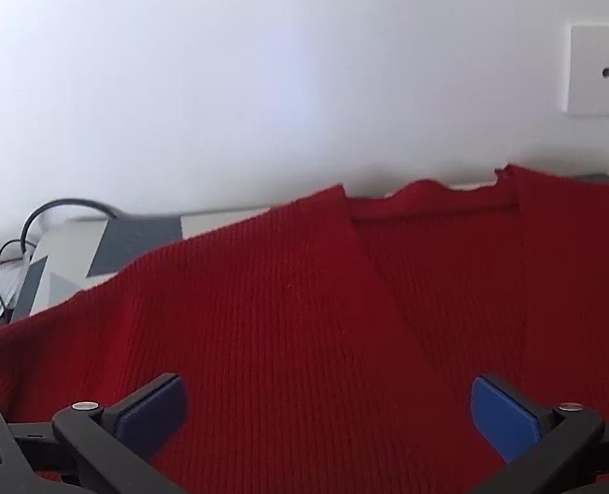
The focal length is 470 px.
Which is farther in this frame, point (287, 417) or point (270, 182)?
point (270, 182)

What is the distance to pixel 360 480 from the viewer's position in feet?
0.705

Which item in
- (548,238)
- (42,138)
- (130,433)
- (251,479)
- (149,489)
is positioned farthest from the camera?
(42,138)

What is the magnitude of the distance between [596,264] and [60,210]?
501 mm

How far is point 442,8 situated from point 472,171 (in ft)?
0.499

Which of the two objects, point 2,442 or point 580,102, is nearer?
point 2,442

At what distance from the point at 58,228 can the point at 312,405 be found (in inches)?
14.01

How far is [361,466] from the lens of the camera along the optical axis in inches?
8.70

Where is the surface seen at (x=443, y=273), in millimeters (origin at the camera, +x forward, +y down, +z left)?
(319, 18, -96)

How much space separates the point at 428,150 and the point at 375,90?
73 mm

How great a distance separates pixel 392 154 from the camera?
0.403 metres

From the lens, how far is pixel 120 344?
0.303m

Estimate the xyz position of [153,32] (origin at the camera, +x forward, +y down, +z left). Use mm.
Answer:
(346, -175, 126)

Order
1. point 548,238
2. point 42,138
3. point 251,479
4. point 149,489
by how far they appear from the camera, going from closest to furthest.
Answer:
point 149,489, point 251,479, point 548,238, point 42,138

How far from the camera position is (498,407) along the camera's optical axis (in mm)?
103

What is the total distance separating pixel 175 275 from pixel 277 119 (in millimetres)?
155

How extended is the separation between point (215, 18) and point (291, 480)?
12.89 inches

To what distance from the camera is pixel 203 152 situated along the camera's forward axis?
415 millimetres

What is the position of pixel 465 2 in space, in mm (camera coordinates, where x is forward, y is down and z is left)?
(314, -189, -121)

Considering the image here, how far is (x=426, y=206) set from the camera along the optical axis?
36.5cm

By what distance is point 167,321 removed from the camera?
12.50 inches

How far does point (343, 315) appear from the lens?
0.300 metres

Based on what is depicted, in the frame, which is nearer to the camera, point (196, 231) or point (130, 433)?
point (130, 433)
